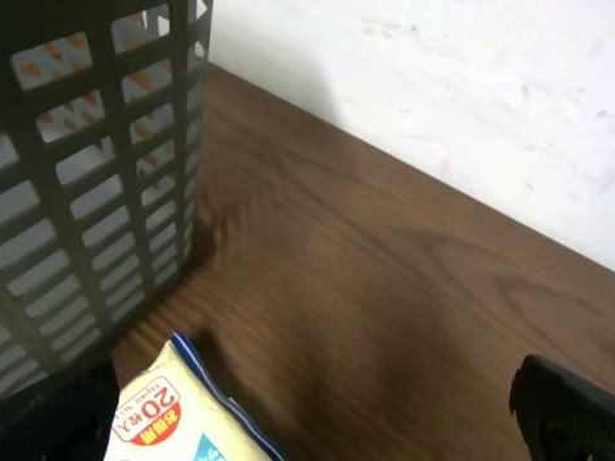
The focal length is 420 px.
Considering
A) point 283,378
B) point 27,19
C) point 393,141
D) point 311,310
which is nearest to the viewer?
point 27,19

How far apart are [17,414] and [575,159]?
45.7 cm

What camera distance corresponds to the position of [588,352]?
0.37m

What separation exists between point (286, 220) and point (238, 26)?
0.926ft

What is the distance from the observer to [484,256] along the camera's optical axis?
42.1 cm

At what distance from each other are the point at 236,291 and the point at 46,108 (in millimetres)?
236

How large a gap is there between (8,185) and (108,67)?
55 mm

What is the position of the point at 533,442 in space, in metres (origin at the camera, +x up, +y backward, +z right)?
(-0.045, -0.087, 0.048)

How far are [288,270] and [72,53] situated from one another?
0.26 metres

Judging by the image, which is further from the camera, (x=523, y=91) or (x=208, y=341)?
(x=523, y=91)

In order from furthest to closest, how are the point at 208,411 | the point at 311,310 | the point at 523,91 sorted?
the point at 523,91 > the point at 311,310 > the point at 208,411

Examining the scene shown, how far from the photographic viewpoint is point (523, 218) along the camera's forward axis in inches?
18.09

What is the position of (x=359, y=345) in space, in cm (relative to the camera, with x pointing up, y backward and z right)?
(-9.4, -34.1, 4.3)

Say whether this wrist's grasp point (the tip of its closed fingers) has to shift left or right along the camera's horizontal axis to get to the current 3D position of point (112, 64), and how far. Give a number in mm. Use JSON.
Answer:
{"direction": "left", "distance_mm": 73}

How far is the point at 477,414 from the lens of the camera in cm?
31.7

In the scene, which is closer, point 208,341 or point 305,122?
point 208,341

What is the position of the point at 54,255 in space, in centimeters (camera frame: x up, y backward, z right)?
(-1.1, -18.8, -11.4)

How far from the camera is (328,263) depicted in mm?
389

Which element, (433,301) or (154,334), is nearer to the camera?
(154,334)

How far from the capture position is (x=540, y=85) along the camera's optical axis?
37.4cm

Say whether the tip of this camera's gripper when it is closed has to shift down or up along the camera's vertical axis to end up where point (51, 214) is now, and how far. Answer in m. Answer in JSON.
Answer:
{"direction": "up", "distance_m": 0.040}

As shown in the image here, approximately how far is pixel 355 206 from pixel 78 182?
0.30 meters

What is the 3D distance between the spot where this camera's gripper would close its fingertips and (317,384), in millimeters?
235

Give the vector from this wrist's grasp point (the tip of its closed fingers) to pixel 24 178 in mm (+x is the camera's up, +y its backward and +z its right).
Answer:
(53, -56, -103)

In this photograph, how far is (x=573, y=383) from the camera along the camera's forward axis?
2.97 inches

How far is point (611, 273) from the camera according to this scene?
43.1 cm

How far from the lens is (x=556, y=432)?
0.08 m
